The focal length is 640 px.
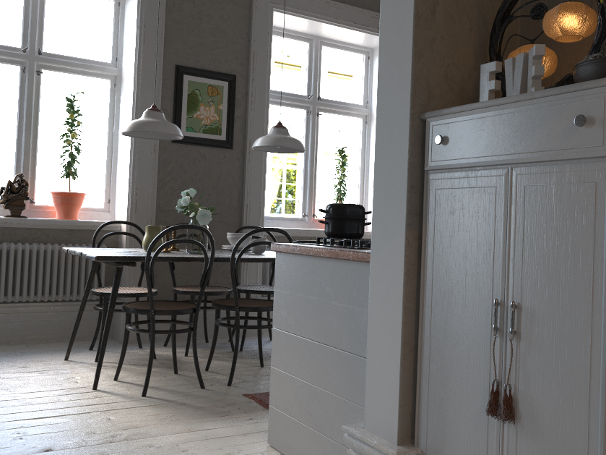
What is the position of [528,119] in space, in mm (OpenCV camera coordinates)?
(566, -270, 1588)

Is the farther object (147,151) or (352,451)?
(147,151)

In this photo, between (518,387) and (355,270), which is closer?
(518,387)

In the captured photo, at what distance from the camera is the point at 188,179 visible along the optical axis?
16.8 ft

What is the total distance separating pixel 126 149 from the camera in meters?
4.97

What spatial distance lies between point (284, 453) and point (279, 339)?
0.45m

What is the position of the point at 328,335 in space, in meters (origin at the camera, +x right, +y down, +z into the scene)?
(0.09, 0.40, 2.37)

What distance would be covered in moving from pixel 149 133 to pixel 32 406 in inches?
71.3

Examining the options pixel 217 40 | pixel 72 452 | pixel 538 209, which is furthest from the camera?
pixel 217 40

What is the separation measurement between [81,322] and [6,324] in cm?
51

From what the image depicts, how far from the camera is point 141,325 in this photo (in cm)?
489

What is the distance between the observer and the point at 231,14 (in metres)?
5.26

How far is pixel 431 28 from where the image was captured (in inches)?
76.9

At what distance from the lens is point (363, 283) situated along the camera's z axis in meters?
2.19

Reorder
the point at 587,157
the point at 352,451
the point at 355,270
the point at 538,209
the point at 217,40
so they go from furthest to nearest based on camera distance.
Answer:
the point at 217,40 > the point at 355,270 > the point at 352,451 > the point at 538,209 > the point at 587,157

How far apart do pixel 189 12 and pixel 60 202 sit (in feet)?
5.88

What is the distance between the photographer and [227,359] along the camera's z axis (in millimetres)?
4400

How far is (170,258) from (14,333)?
1770 mm

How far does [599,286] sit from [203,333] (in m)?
4.11

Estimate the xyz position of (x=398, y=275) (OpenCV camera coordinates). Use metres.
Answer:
(0.29, 0.14, 1.95)

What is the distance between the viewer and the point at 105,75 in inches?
203

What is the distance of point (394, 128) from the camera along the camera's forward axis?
199cm

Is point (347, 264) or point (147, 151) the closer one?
point (347, 264)
